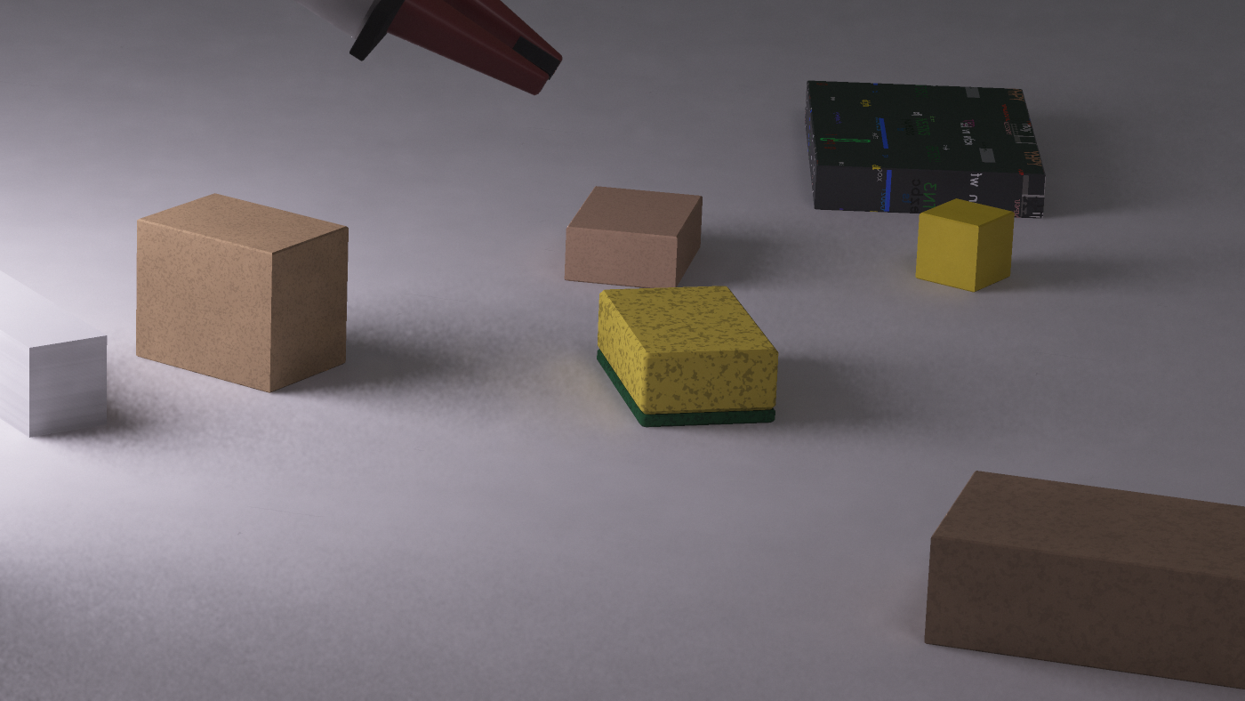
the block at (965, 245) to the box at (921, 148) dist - 0.17 m
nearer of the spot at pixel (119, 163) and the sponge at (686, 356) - The sponge at (686, 356)
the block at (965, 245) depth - 2.41 m
